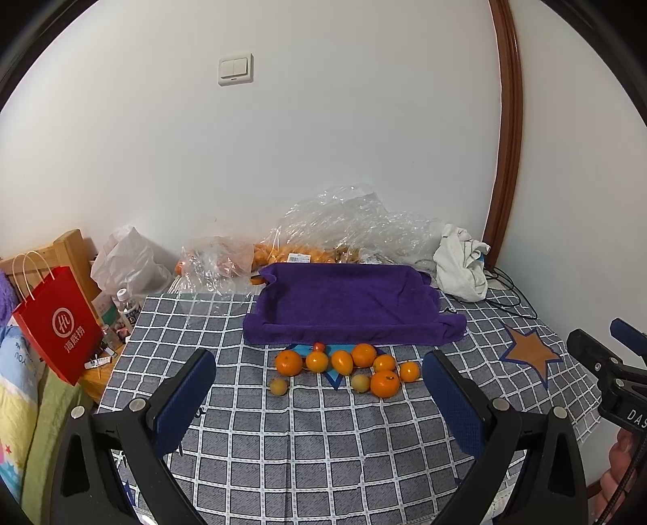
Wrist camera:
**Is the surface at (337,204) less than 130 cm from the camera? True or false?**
True

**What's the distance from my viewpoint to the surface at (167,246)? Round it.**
About 67 cm

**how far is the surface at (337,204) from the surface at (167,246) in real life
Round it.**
About 53 cm

